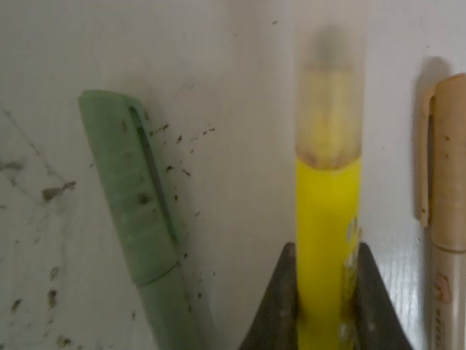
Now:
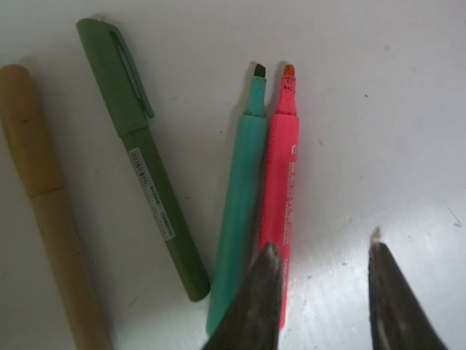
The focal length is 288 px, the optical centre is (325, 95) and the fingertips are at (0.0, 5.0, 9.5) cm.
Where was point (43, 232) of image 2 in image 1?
[451, 298]
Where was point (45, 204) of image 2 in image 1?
[461, 266]
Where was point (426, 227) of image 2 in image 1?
out of view
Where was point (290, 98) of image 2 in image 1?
out of view
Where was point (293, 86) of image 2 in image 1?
out of view
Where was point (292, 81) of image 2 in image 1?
out of view
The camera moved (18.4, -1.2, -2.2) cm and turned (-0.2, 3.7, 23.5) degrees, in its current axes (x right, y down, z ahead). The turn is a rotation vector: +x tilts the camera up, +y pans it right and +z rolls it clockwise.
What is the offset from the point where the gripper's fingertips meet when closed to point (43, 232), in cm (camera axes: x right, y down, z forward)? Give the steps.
In image 1: (451, 298)
Lens distortion: small
With the camera's turn undone = (451, 298) rotated by (0.2, -3.7, -23.5) degrees = (497, 229)
Disparity in x = 497 - 43 = 454 px
Pixels from centre = 497 - 325 = 172 px
Depth = (focal length * move right - pixels from centre * move ahead) / disparity = (288 * 18.4 - 172 * (-2.2)) / 454 = (5299.2 - (-378.4)) / 454 = 5677.6 / 454 = 12.5 cm
Right of the camera ≈ -12.3 cm
Down from the camera ≈ 5.6 cm
From the fingertips = (right, down, depth) - fingertips = (-12.3, 5.6, 12.5) - (0.0, 5.0, 9.5) = (-12.3, 0.6, 3.0) cm
Between the fingers? no
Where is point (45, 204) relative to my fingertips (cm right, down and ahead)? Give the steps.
In image 1: (461, 266)
Lens distortion: small
With the camera's turn undone = (461, 266) rotated by (0.2, -3.7, -23.5) degrees = (493, 197)
Disparity in x = 493 - 45 = 448 px
Pixels from centre = 493 - 325 = 168 px
Depth = (focal length * move right - pixels from centre * move ahead) / disparity = (288 * 18.4 - 168 * (-2.2)) / 448 = (5299.2 - (-369.6)) / 448 = 5668.8 / 448 = 12.7 cm
Right of the camera ≈ -12.4 cm
Down from the camera ≈ 4.5 cm
From the fingertips = (right, down, depth) - fingertips = (-12.4, 4.5, 12.7) - (0.0, 5.0, 9.5) = (-12.4, -0.5, 3.2) cm
Between the fingers? no
